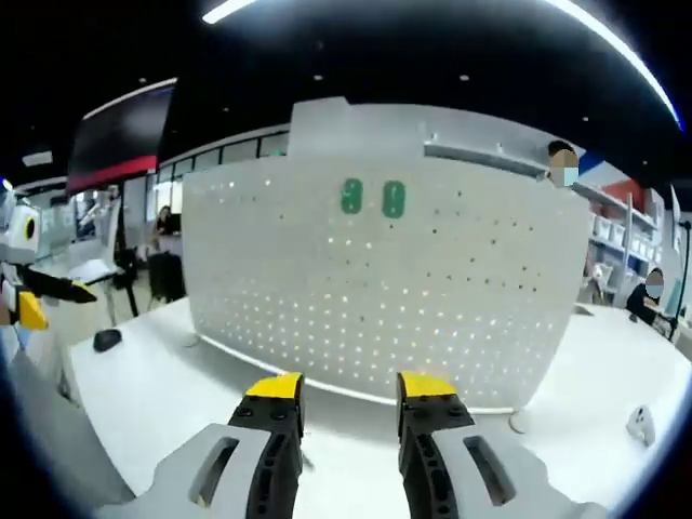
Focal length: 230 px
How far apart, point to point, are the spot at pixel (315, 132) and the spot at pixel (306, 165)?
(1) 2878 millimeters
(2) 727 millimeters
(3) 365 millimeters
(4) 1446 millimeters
1
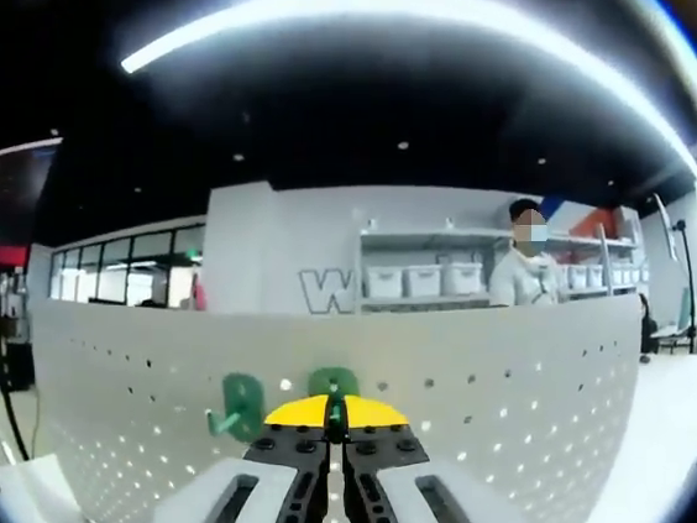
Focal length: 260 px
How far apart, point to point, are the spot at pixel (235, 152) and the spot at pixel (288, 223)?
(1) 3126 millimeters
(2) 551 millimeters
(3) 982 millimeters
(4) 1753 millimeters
3
